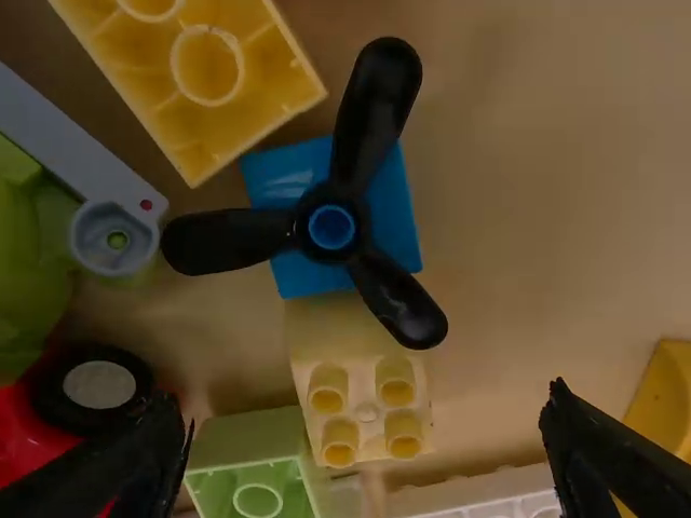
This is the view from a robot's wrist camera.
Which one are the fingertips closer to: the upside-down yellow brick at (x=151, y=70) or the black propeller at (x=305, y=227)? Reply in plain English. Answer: Between the black propeller at (x=305, y=227) and the upside-down yellow brick, the end-of-arm tool is nearest to the black propeller.
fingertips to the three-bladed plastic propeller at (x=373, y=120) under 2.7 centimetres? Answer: no
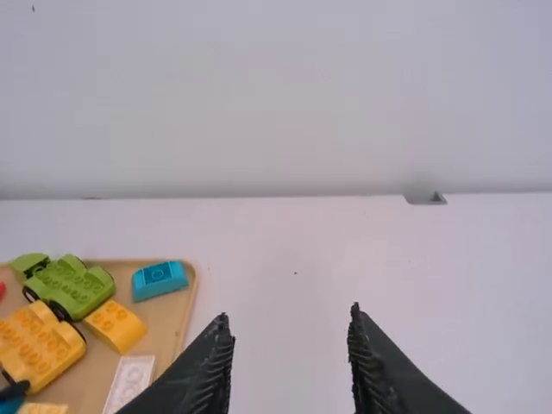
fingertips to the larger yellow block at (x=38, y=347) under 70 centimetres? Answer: yes
